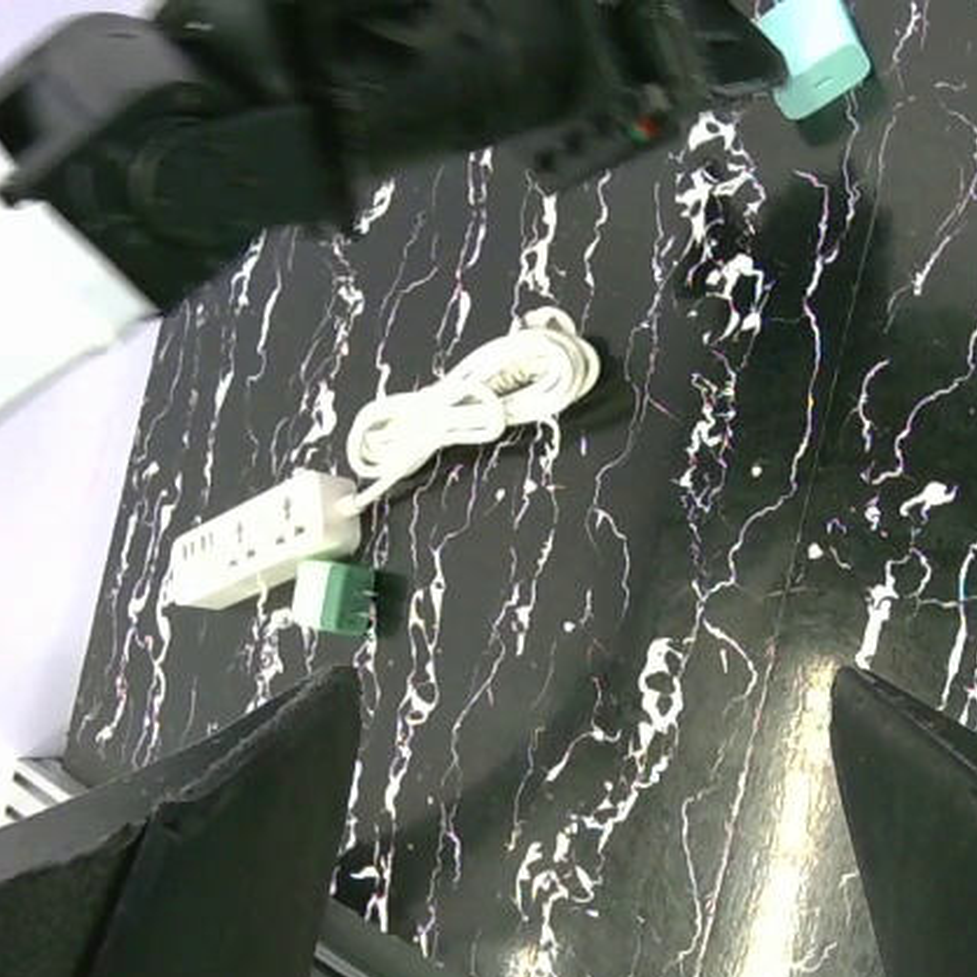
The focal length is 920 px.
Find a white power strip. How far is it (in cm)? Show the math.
Position in the image: (253, 548)
Edge pixels: (244, 503), (282, 583)
Span in pixels = √((282 - 244)² + (583 - 503)²) = 89 px
Physical span ≈ 5.8 cm
Depth = focal length · physical span / span in pixels = 920 · 5.8 / 89 = 60.0 cm
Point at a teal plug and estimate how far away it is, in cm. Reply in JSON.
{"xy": [814, 33], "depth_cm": 40.7}
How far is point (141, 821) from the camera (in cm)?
8.5
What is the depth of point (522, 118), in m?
0.342
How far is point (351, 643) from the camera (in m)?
0.567
